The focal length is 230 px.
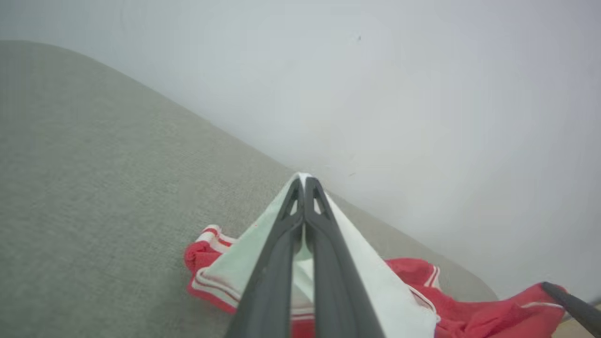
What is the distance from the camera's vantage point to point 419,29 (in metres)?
0.42

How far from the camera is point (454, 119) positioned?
0.51 metres

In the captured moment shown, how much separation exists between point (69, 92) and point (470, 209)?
0.85 meters

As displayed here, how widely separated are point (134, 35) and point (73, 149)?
0.37 meters

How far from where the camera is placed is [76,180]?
0.17 metres

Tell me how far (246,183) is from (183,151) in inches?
3.24

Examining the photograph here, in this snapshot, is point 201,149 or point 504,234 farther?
point 504,234

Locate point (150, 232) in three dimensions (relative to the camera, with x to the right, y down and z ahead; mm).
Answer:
(-118, 42, 175)

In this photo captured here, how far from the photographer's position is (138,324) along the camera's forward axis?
0.13 metres

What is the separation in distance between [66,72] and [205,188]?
230 millimetres

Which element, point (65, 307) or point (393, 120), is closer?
point (65, 307)

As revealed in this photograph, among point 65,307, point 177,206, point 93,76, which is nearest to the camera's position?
point 65,307

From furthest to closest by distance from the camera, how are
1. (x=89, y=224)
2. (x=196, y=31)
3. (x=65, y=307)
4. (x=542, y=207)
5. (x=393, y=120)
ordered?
(x=542, y=207), (x=393, y=120), (x=196, y=31), (x=89, y=224), (x=65, y=307)

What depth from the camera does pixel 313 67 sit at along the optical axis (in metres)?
0.46

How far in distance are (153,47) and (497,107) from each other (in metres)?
0.74

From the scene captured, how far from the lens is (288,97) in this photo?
48.9cm

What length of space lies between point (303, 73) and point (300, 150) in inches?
6.73

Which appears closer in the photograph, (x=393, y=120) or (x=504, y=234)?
(x=393, y=120)

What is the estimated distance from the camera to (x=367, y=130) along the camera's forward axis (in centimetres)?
52.3

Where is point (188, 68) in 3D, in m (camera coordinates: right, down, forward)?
(-0.232, -0.229, 0.459)

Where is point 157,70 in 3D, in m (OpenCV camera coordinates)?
(-0.296, -0.228, 0.460)

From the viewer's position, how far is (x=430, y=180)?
22.98 inches

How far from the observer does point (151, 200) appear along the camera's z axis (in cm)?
19.4
